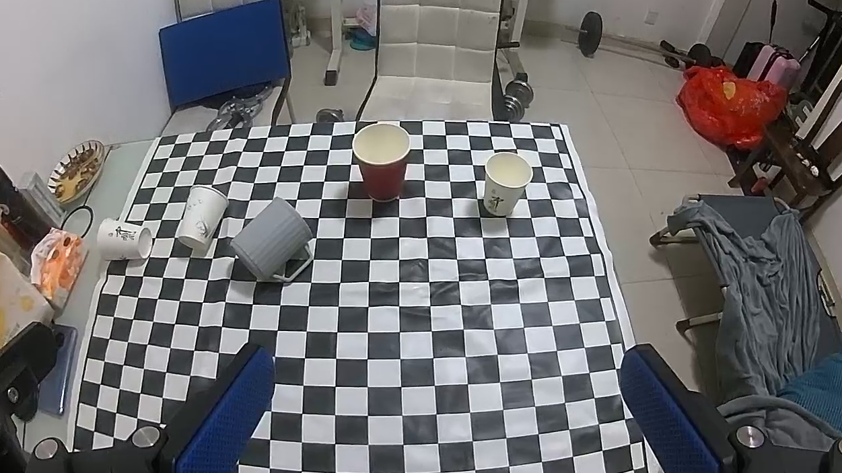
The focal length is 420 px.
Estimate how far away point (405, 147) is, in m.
0.629
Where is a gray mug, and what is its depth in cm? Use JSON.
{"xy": [276, 237], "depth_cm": 56.4}
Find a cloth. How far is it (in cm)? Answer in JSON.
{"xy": [770, 325], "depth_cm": 117.5}
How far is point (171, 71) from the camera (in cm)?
116.1
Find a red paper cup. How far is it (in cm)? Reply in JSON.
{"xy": [381, 147], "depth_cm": 62.6}
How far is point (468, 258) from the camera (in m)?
0.654
